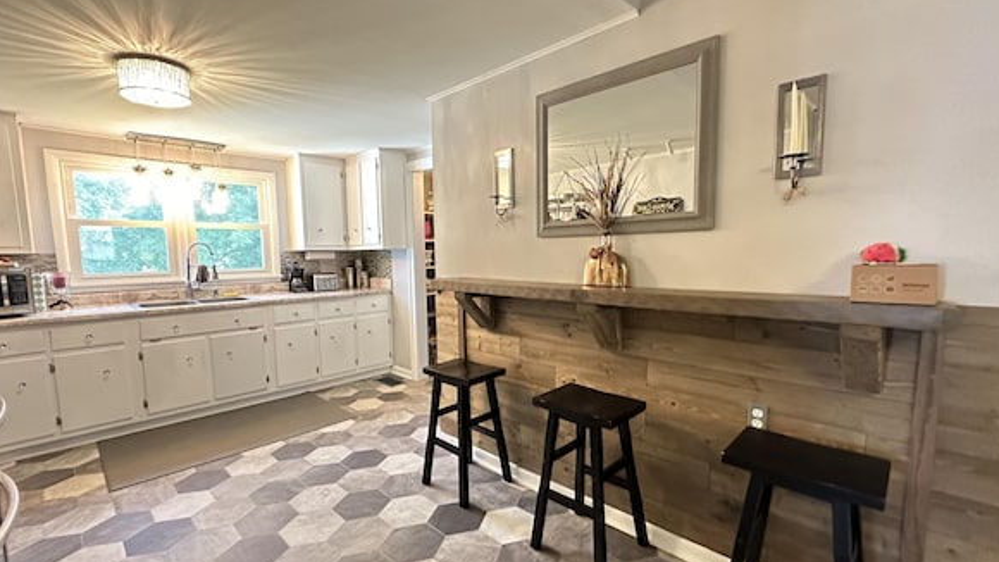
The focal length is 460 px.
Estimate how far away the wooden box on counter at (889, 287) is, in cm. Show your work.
Edge pixels: (850, 284), (941, 284)
Actual size ≈ 26.0 cm
Size in pixels = 941 − 850 = 91 px
Distance from the camera = focal length × actual size ÷ size in pixels = 460 × 26.0 ÷ 91 = 131.4 cm
